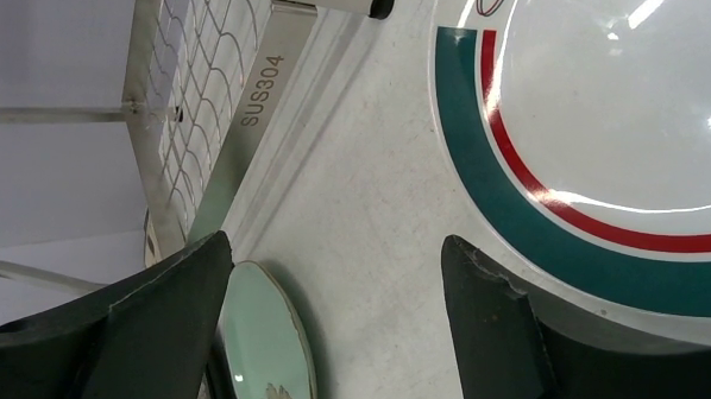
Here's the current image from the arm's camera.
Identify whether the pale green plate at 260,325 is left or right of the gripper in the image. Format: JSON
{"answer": "left"}
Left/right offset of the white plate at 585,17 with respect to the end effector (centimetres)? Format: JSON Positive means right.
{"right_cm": 10.1}
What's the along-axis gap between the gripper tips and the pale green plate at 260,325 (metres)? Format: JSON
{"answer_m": 0.121}
